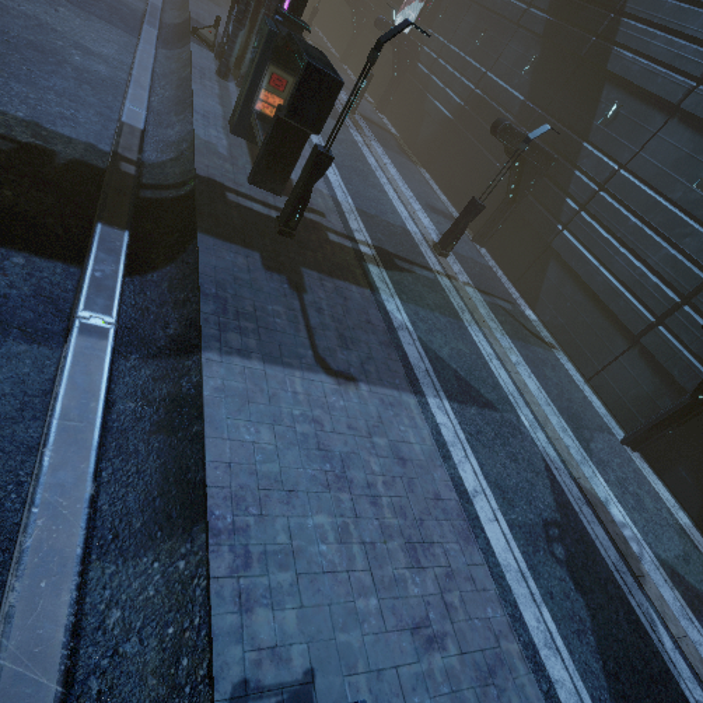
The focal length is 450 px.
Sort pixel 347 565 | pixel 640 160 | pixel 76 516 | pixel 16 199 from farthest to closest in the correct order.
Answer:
pixel 640 160 → pixel 16 199 → pixel 347 565 → pixel 76 516

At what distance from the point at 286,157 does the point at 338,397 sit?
8.26 m

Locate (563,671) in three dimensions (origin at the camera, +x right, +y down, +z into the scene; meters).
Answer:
(3.44, 5.23, 7.16)

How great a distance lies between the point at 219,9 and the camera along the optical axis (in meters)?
30.3

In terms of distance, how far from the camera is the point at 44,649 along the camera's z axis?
4.36m

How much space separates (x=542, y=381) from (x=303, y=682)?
12.5 metres

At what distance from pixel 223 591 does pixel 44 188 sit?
10.2 metres

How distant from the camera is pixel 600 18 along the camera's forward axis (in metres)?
20.4

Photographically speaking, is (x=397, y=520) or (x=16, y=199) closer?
(x=397, y=520)

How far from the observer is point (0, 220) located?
9.07 metres

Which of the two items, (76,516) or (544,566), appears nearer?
(76,516)

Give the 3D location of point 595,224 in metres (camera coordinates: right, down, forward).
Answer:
(9.68, -4.98, 18.38)

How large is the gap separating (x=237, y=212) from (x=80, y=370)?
22.5 feet

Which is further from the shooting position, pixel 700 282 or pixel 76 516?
pixel 700 282

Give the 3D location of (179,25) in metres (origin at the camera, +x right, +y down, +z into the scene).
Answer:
(-9.27, -17.42, 24.67)

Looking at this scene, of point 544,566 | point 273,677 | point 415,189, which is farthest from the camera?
point 415,189

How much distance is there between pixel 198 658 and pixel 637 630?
8.66 meters

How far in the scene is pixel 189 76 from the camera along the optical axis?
60.5ft

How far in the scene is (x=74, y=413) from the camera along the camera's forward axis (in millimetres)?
6275

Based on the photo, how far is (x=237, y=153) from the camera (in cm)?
1507

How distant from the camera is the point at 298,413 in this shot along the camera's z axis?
319 inches

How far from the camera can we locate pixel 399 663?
583 cm

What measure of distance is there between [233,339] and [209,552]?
13.6ft
